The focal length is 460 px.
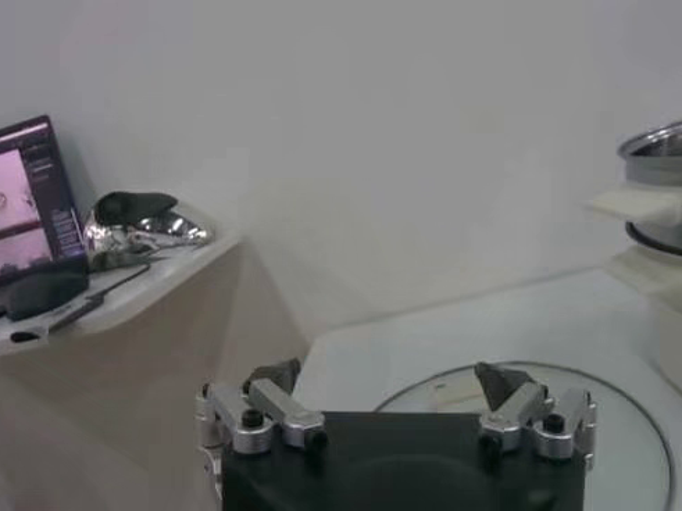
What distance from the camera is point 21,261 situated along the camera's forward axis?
2.484ft

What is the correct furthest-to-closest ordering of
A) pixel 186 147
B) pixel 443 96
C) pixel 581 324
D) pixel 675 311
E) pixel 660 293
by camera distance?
pixel 186 147 → pixel 443 96 → pixel 581 324 → pixel 675 311 → pixel 660 293

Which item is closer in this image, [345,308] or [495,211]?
[495,211]

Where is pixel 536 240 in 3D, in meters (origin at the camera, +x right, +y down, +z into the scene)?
(0.305, -0.023, 0.690)

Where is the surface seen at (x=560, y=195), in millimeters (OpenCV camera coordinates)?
(331, -91, 666)

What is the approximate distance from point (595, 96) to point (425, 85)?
0.241 metres

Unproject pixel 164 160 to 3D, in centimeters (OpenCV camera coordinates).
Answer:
(-27.7, -15.0, 74.0)

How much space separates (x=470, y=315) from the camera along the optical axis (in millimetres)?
670

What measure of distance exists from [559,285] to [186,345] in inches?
24.95

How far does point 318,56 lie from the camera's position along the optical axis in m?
0.663

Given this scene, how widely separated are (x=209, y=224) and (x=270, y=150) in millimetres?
150

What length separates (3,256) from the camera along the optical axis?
2.502ft

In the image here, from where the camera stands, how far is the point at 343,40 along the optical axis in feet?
2.140

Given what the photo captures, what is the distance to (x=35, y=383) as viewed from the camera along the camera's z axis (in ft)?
2.917

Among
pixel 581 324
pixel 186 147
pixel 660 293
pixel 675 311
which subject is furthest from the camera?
pixel 186 147

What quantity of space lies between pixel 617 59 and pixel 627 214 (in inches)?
16.53

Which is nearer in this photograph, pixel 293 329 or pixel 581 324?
pixel 581 324

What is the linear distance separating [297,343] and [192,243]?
0.248m

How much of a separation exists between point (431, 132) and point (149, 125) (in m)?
0.434

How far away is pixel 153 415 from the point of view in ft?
2.881

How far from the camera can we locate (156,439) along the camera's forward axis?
0.892 meters

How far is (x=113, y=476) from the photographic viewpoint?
93.0cm

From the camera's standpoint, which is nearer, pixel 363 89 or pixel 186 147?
pixel 363 89
